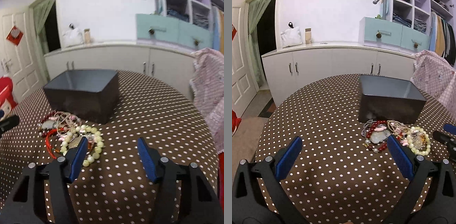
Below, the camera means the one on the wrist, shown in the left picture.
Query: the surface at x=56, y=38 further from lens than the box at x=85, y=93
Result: yes
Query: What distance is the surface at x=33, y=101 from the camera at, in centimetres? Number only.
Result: 27.4
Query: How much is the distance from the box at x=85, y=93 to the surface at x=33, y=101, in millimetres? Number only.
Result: 245
